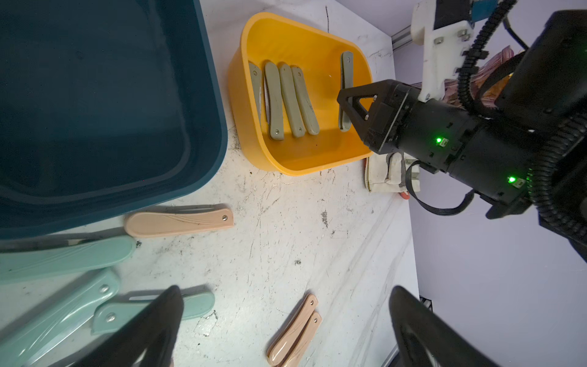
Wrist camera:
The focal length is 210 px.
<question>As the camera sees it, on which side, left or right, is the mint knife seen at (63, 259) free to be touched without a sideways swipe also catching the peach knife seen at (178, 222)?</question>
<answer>left</answer>
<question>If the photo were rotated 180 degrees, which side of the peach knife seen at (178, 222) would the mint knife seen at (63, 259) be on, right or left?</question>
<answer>right</answer>
